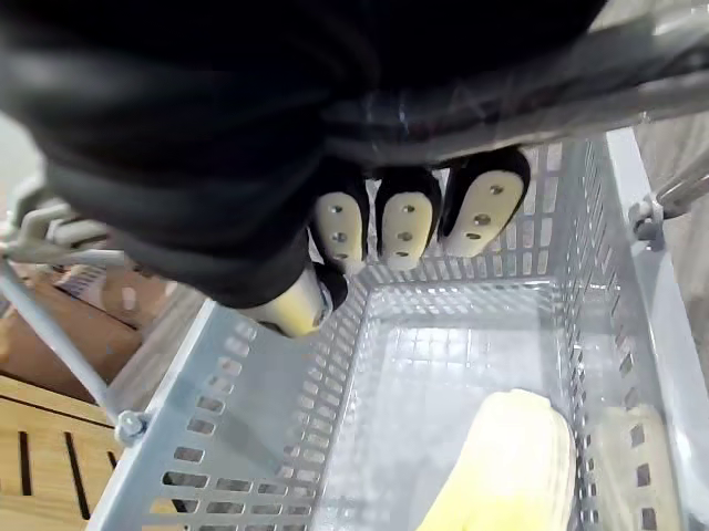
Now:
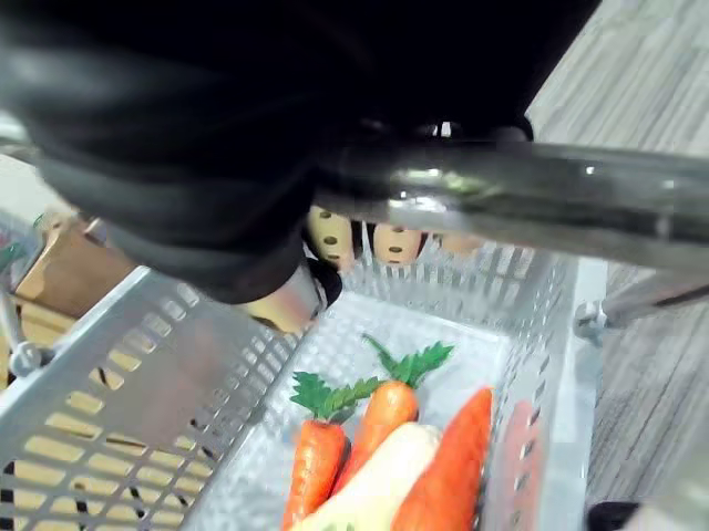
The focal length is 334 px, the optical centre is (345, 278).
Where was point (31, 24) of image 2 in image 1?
on the gripper
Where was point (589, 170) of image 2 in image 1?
moved
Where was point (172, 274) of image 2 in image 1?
on the gripper
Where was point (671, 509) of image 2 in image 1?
out of view
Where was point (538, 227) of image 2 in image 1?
on the gripper
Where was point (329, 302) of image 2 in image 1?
on the gripper
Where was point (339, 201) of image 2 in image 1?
on the gripper
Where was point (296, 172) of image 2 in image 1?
on the gripper
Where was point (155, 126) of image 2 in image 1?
on the gripper
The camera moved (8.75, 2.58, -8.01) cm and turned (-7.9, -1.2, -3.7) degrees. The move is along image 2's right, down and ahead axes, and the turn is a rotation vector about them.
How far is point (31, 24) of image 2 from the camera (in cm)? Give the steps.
In image 1: it moves with the camera, so can't triangulate
Estimated depth ≈ 3.6 cm
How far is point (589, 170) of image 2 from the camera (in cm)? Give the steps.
In image 1: it moved, so can't triangulate
Estimated depth ≈ 5.0 cm
